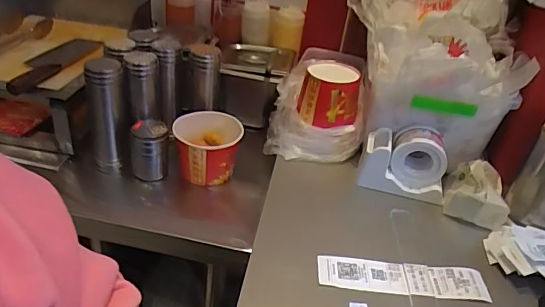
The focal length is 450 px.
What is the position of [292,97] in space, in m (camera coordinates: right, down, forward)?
(0.038, -0.104, 0.845)

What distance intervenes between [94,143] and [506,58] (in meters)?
0.76

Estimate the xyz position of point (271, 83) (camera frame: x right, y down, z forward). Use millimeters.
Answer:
(-3, -148, 954)

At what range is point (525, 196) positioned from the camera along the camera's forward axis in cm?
73.9

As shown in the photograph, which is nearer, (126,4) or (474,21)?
(474,21)

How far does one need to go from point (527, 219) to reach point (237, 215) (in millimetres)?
517

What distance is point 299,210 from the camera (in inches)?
34.07

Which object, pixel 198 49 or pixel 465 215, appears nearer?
pixel 465 215

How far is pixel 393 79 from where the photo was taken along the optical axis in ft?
2.54

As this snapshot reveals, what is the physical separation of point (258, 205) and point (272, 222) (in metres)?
0.07

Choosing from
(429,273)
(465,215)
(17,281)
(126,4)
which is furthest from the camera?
(126,4)

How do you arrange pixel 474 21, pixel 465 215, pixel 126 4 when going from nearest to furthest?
pixel 465 215 → pixel 474 21 → pixel 126 4

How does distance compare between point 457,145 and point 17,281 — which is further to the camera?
point 457,145

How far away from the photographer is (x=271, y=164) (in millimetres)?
913

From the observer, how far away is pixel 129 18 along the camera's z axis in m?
1.18

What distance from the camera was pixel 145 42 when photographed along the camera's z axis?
0.89 meters

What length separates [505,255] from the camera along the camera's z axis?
666 mm

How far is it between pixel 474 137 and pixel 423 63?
7.62 inches

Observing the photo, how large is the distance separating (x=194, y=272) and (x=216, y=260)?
1.743 ft

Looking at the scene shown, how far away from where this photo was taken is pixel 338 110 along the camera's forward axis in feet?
2.83

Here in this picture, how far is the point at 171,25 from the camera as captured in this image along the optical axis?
113.2 centimetres

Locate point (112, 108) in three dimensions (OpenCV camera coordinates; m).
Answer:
(-0.285, -0.080, 0.805)

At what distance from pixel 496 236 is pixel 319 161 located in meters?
0.32
